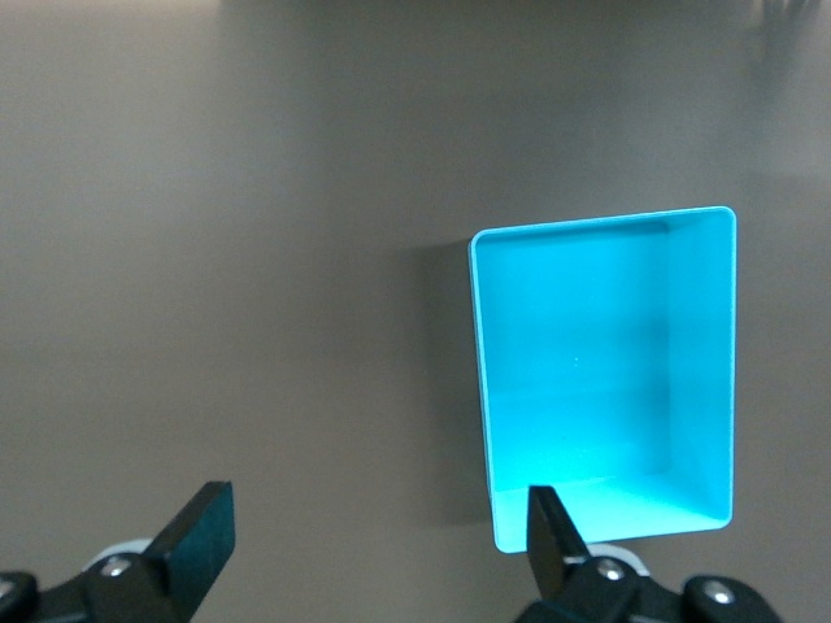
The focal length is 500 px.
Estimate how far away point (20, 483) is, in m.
0.56
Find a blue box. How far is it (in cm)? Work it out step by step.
Position in the image: (604, 314)
Opposite edges: (600, 219), (628, 538)
Size in the image = sqrt((628 - 600)**2 + (538 - 219)**2) = 320 px
Real size ~ 31.8 cm
Depth = focal length * real size / size in the image = 500 * 31.8 / 320 = 49.7 cm
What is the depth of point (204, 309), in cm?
53.2
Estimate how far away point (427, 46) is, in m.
0.50
